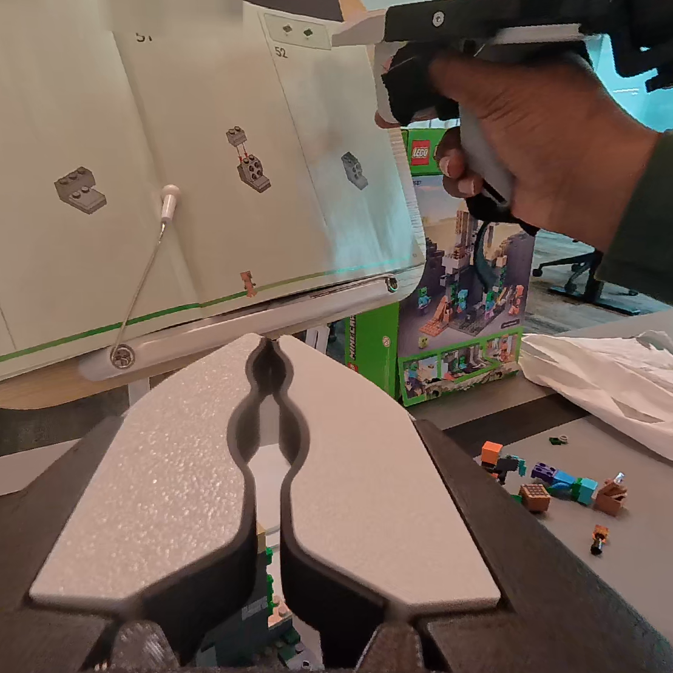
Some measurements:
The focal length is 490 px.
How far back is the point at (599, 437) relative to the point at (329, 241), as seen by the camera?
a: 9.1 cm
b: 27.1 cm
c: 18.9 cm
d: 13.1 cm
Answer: c
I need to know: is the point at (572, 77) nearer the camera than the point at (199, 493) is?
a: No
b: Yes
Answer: a
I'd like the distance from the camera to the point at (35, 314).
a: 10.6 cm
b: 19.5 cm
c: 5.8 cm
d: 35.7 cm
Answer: b
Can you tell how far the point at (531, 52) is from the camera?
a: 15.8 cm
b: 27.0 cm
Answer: b
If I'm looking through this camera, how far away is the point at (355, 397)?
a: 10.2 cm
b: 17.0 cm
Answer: a
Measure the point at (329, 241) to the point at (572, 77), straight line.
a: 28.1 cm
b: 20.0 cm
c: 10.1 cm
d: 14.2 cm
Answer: d
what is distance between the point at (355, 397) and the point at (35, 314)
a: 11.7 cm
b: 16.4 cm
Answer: b
